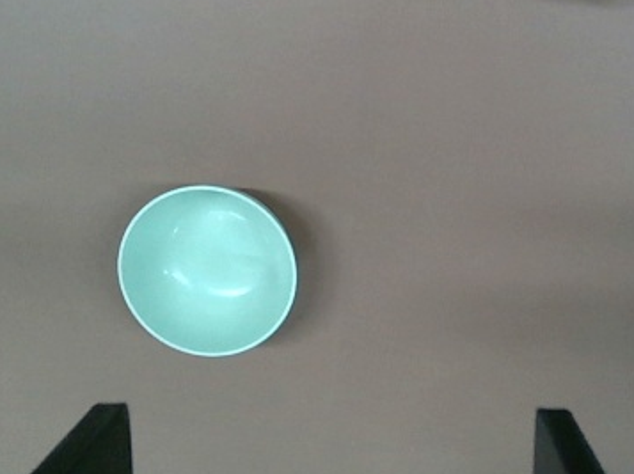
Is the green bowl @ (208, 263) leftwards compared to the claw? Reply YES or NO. YES
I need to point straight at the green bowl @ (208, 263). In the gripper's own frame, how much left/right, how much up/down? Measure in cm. left: 12.9 cm, down: 6.0 cm
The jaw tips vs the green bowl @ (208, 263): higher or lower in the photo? lower
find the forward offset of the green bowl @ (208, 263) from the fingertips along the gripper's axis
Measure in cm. 39.5 cm
